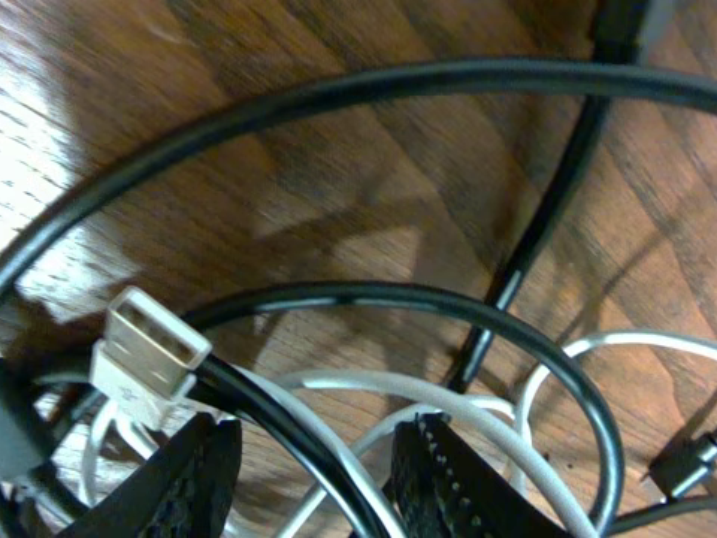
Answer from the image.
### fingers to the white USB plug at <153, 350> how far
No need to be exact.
Around 4 cm.

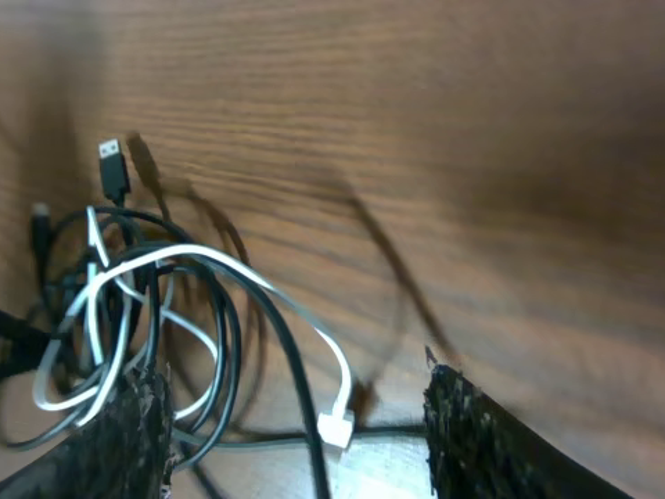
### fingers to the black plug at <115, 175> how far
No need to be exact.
Around 22 cm.

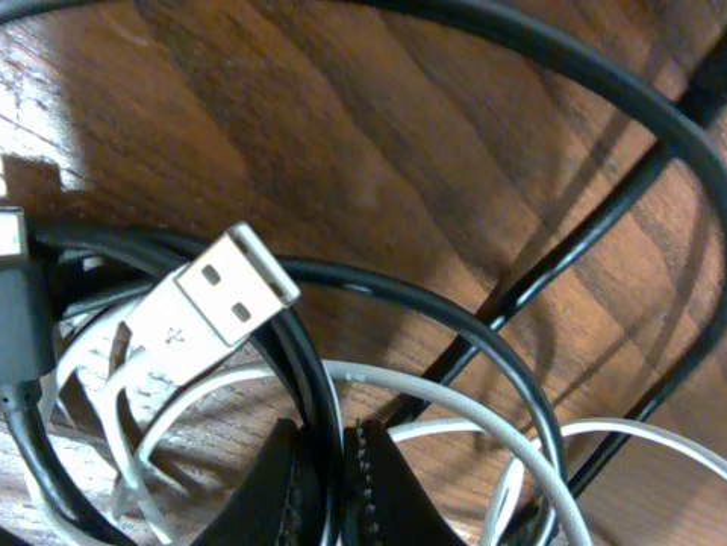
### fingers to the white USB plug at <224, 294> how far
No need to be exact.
Around 4 cm.

